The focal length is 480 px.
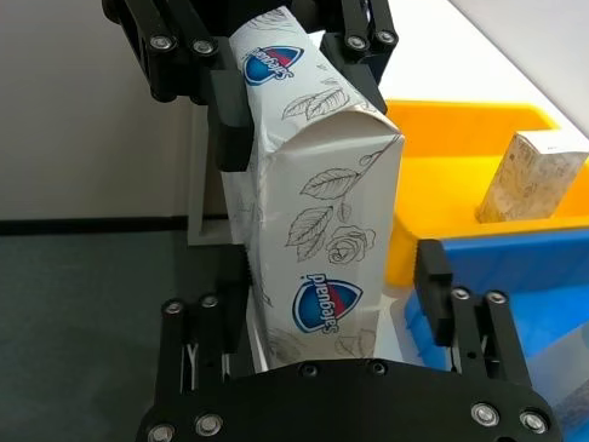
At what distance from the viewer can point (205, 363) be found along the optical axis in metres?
0.139

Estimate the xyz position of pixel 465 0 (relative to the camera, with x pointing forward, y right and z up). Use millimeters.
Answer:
(889, 331, 426)

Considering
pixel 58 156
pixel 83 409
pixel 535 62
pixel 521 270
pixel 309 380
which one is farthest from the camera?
pixel 58 156

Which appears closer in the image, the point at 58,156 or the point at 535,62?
the point at 535,62

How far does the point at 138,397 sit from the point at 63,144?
579 millimetres

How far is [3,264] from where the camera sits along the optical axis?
1.193 meters

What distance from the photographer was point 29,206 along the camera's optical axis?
1203mm

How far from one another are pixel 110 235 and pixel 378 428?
1.268 meters

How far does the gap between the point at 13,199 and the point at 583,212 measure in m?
1.206

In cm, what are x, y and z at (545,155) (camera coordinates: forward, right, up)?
(39.6, 21.6, 5.6)

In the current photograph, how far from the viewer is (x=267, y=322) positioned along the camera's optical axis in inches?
6.00

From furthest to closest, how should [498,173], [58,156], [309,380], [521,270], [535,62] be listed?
[58,156] → [535,62] → [498,173] → [521,270] → [309,380]

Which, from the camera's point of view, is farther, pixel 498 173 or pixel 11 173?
pixel 11 173

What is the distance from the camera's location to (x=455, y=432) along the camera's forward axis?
10.5 cm

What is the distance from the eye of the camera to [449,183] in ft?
1.768

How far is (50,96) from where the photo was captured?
0.997 m

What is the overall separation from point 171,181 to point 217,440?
1156 mm

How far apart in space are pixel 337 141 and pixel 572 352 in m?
0.213

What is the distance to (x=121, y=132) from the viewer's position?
109.1cm

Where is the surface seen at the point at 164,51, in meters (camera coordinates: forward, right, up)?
(0.133, -0.036, 0.047)

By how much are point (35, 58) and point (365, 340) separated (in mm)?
1002

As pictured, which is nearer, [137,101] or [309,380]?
[309,380]

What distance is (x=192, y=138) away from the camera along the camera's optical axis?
1.091 meters
